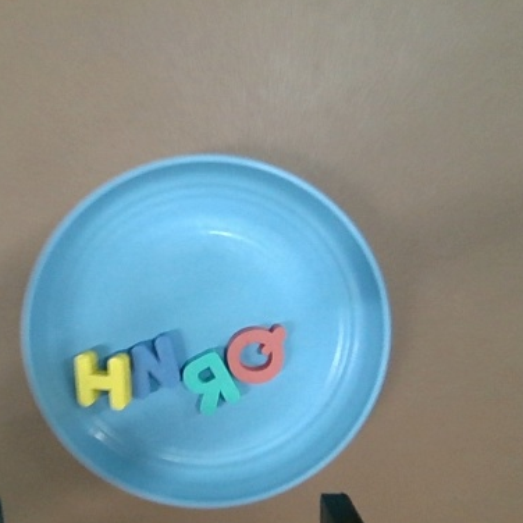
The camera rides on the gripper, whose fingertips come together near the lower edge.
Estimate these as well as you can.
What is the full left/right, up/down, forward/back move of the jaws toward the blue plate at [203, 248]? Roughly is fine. Right: 1 centimetre, up: 8 centimetres and forward: 15 centimetres.
